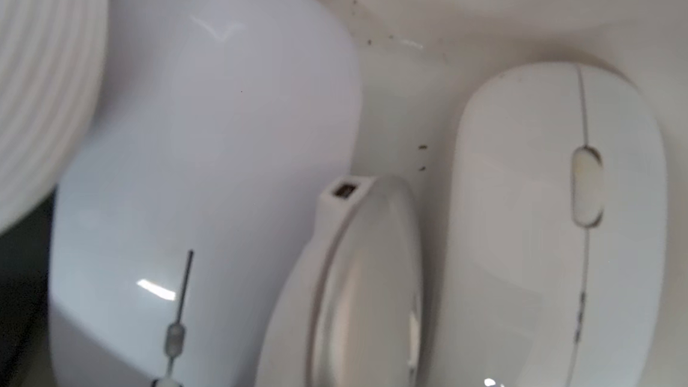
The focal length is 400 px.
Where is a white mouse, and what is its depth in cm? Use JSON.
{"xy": [543, 317], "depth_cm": 8.6}
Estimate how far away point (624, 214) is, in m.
0.084
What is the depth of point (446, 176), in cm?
9.0
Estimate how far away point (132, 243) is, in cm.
7.5
